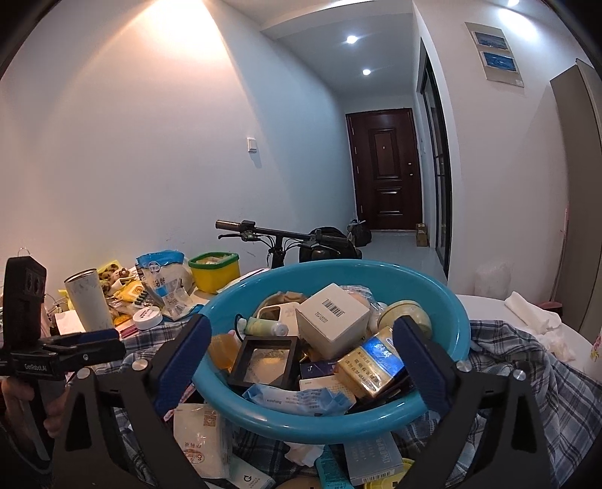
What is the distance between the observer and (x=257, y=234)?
0.819m

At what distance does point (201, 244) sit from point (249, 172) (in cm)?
56.9

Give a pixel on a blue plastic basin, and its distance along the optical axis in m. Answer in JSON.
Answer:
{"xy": [444, 297], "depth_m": 0.254}

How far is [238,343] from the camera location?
0.280 meters

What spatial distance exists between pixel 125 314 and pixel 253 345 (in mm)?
464

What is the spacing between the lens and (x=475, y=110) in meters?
0.893

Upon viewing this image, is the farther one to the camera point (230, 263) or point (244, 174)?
point (244, 174)

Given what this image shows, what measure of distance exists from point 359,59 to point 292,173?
5.917 feet

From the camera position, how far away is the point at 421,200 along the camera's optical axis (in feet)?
11.465

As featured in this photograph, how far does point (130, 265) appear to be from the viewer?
70.0cm

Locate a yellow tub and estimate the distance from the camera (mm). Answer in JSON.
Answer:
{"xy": [215, 271], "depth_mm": 554}

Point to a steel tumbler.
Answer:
(88, 297)

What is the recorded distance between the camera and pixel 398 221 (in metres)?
3.774

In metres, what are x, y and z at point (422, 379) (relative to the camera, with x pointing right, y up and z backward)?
(0.050, -0.052, -0.074)

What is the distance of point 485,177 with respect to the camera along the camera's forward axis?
1.005 metres

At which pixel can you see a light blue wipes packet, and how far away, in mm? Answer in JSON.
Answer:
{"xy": [297, 400], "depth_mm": 150}

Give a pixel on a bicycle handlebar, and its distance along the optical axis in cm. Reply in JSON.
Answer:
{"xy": [271, 233], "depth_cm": 83.4}

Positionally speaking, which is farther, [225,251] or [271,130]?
[271,130]

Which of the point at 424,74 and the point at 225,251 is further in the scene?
the point at 424,74

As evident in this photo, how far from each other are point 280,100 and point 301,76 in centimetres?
76.0

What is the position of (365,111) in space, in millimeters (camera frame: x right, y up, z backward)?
(1140, 2423, -3366)

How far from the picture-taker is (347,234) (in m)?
3.363
